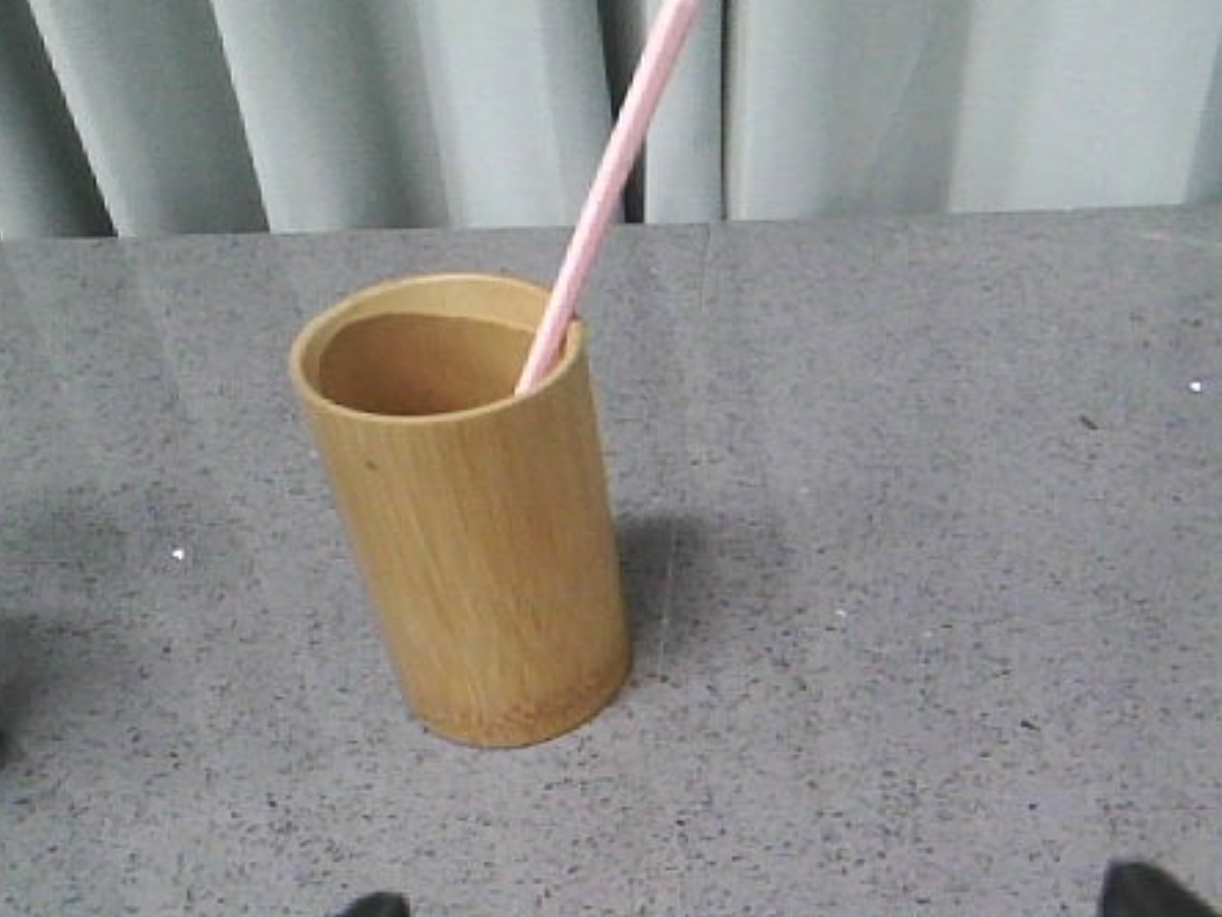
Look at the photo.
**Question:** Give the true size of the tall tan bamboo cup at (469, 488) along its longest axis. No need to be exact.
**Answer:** That's around 15 cm.

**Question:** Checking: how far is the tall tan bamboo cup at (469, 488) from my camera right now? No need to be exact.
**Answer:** Looks like 37 cm.

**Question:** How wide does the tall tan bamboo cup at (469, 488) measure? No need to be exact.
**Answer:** I'd put it at 8 cm.

